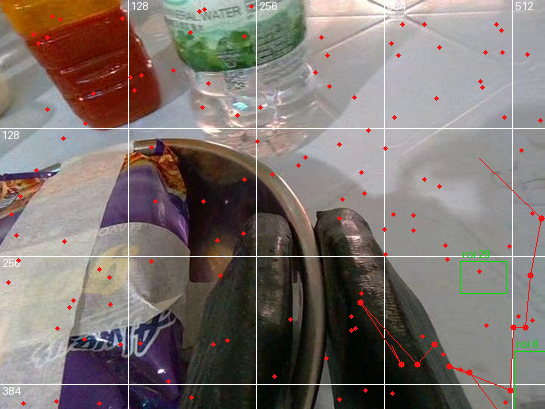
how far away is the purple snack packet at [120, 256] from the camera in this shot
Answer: approximately 105 mm
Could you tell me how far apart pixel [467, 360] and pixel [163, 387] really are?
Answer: approximately 87 mm
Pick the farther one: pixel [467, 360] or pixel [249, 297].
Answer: pixel [467, 360]
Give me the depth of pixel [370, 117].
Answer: approximately 188 mm
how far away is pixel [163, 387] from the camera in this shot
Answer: approximately 88 mm
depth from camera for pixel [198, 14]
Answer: approximately 130 mm
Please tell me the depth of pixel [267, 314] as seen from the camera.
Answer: approximately 61 mm
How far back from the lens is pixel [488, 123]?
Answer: approximately 170 mm
